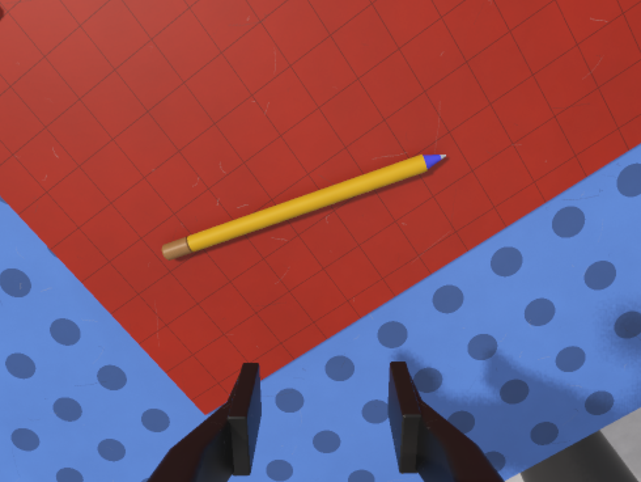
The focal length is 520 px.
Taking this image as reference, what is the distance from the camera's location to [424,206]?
261 millimetres

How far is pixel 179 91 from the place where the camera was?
9.77 inches

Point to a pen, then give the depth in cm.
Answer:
[301, 206], 25.4 cm

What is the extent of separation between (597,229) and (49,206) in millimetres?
279

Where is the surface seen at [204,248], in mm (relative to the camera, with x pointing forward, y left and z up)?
(264, 58, -4)

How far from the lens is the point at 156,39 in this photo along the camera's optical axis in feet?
0.794

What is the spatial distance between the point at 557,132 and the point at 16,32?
254 millimetres

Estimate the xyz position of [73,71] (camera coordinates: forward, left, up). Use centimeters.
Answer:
(24.7, 11.3, 7.7)

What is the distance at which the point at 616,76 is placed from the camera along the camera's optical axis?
24.1 cm

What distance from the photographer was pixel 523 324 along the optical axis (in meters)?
0.281

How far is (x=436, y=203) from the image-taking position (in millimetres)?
260

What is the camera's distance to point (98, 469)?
1.040 feet

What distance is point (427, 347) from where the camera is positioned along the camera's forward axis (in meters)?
0.287

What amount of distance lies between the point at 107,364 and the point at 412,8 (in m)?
0.244
